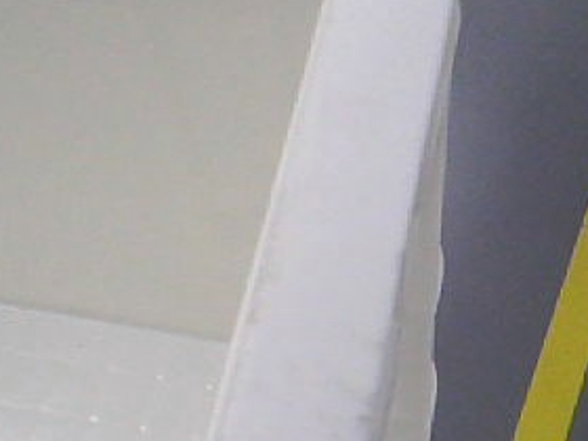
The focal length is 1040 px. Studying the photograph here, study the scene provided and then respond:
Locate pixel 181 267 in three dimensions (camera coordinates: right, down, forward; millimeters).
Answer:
(-34, 14, 313)

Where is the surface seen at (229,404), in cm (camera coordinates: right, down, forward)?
(-0.7, 2.0, 11.4)

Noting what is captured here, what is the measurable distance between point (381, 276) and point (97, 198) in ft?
0.59

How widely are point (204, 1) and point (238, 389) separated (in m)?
0.12

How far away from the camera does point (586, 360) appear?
1.27 metres

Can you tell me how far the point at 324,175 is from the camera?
132 millimetres

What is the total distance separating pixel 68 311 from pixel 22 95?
0.367ft

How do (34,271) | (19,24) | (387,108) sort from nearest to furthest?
(387,108)
(19,24)
(34,271)

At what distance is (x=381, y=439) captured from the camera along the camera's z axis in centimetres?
11.3

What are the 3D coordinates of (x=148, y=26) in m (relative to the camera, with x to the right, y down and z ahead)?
(-0.032, -0.042, 0.229)

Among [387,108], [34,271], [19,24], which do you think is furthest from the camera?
[34,271]

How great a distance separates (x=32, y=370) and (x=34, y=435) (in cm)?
2.3

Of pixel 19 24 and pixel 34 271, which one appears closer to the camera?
pixel 19 24

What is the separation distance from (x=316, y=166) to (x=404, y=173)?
0.01 m

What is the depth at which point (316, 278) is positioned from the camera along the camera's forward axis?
124 millimetres

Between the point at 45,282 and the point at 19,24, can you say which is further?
the point at 45,282

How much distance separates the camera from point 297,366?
117 mm

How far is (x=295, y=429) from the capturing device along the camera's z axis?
0.367 feet

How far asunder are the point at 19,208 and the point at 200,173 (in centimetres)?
6.8

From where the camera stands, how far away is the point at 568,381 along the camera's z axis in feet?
4.13

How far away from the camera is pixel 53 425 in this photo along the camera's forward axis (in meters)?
0.34

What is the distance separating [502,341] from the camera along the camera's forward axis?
130.1cm
